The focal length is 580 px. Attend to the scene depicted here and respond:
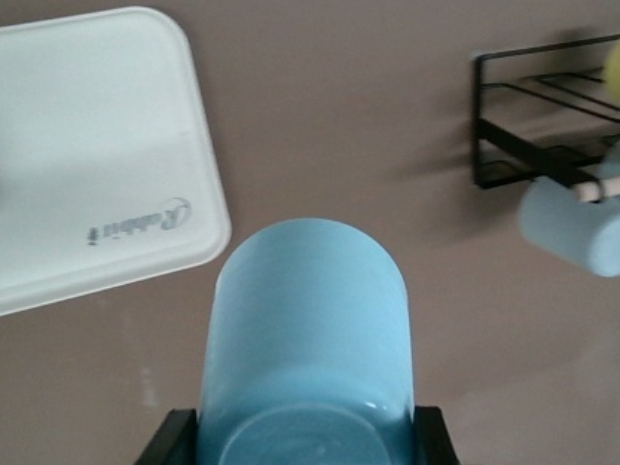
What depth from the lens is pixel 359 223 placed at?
557mm

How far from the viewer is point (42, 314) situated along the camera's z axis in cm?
51.4

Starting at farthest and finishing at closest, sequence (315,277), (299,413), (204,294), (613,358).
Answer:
(613,358), (204,294), (315,277), (299,413)

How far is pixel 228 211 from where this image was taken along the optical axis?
0.52 meters

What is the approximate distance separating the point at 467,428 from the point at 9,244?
1.875ft

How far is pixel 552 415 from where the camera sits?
2.554 feet

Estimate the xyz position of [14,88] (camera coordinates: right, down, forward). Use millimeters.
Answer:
(-215, -105, 426)

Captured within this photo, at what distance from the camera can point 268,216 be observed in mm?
528

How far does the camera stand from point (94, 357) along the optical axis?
546 millimetres

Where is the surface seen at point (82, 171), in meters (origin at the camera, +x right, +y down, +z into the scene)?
(-0.180, -0.049, 0.466)

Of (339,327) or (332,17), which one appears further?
(332,17)

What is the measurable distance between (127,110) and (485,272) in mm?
404

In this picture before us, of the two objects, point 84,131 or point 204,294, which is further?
point 204,294

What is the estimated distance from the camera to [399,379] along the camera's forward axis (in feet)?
0.49

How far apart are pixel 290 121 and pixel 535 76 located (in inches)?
9.53

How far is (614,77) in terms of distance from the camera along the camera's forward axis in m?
0.46

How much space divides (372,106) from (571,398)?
1.732 ft

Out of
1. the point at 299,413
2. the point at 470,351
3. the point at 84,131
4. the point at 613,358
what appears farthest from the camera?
the point at 613,358

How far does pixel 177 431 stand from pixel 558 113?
0.53 metres

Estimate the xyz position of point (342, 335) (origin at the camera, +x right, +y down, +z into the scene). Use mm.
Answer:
(9, 27, 153)

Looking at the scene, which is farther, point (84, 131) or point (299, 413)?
point (84, 131)

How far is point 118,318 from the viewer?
534mm

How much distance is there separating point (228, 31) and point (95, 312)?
27.2 centimetres
